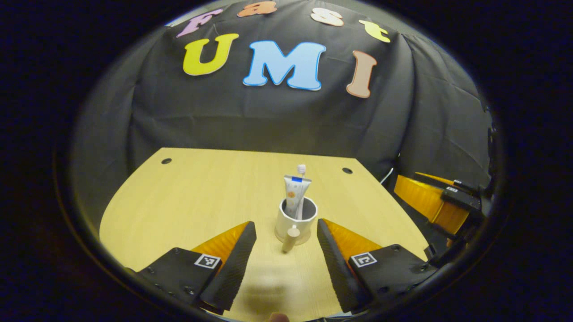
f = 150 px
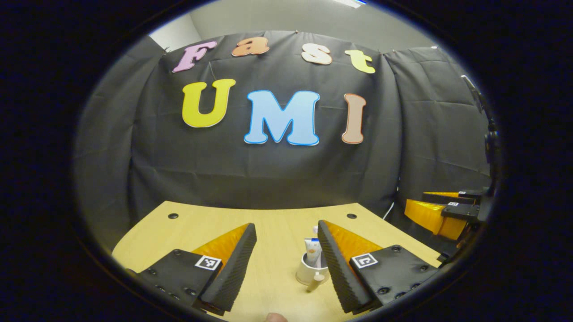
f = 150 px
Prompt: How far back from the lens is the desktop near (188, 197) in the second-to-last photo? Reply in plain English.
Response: Roughly 34.4cm from the viewpoint.

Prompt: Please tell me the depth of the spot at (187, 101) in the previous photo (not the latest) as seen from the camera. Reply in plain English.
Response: About 50.3cm.

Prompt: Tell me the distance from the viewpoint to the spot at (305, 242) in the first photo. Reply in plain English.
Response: 29.0cm from the camera.

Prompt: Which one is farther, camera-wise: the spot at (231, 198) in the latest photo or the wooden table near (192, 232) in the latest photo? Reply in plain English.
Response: The spot at (231, 198) in the latest photo, I'd say.

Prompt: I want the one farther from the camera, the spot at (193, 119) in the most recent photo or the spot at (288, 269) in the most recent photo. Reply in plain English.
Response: Probably the spot at (193, 119) in the most recent photo.

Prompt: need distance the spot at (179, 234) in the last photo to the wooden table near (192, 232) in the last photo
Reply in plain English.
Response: Looks like 5.5cm.

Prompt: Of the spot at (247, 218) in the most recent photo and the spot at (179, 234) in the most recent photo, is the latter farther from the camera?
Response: No

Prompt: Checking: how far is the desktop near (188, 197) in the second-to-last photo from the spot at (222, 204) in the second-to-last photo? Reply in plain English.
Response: approx 11.6cm

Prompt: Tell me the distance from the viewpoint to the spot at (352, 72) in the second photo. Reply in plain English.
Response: Roughly 56.9cm from the viewpoint.

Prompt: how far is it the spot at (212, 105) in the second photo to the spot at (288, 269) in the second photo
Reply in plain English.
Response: Roughly 74.2cm.

